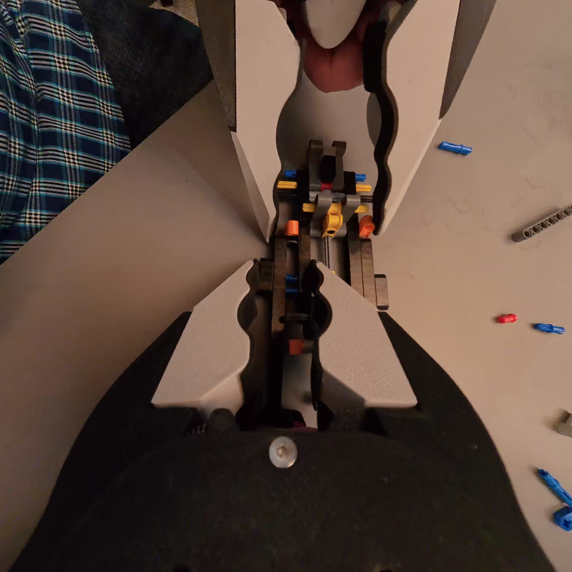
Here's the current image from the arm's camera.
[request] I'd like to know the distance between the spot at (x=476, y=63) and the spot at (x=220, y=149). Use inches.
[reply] 9.3 in
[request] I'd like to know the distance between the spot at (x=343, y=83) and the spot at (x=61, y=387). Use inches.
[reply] 9.2 in
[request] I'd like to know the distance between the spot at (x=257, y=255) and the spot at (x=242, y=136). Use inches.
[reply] 2.7 in
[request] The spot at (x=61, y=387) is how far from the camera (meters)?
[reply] 0.133 m
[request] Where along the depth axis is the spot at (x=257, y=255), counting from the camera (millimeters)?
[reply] 159 mm
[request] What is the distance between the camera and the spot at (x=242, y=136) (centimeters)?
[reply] 10.9 cm
